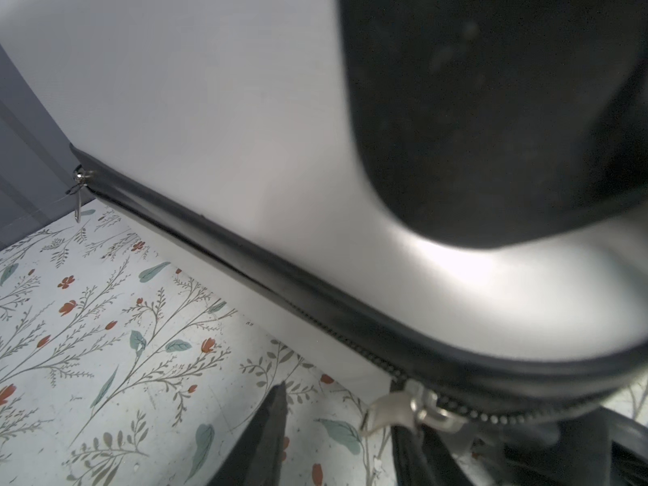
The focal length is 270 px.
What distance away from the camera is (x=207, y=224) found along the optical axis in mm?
92

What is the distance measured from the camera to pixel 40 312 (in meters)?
0.284

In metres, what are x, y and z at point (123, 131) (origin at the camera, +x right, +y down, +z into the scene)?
(-0.073, -0.038, 0.103)

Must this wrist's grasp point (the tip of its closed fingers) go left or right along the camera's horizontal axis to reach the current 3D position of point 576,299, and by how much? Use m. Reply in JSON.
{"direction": "right", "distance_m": 0.040}

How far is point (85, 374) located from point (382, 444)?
0.238 metres

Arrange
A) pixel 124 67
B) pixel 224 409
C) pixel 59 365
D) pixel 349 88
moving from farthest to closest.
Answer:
pixel 59 365 > pixel 224 409 > pixel 124 67 > pixel 349 88

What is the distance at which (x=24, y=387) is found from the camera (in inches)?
9.09

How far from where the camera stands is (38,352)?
0.827ft

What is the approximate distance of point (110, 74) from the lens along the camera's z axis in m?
0.089

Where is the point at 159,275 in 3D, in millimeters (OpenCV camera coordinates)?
(-168, 31, 288)

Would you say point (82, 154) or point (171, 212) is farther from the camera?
point (82, 154)

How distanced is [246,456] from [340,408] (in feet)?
0.419

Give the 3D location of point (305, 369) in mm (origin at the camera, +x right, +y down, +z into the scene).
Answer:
(-13, 85, 197)

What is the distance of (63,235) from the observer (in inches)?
14.48

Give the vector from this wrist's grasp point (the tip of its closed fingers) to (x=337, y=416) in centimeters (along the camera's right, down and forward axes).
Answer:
(0.5, 5.3, 8.0)

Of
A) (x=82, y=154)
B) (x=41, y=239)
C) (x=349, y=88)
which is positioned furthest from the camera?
(x=41, y=239)

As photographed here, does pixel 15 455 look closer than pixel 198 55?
No

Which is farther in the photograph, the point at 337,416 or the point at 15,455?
the point at 15,455

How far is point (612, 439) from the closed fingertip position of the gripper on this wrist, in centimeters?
10.7

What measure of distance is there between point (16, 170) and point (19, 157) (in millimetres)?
17

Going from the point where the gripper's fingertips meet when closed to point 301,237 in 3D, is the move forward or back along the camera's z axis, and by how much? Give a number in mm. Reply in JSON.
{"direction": "back", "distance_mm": 25}

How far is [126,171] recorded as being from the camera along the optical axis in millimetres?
123

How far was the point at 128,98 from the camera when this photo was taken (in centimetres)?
8.9

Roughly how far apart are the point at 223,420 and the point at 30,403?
0.533 ft

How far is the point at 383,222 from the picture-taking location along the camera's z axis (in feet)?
0.174

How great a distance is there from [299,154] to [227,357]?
200 mm

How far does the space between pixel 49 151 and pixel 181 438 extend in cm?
43.5
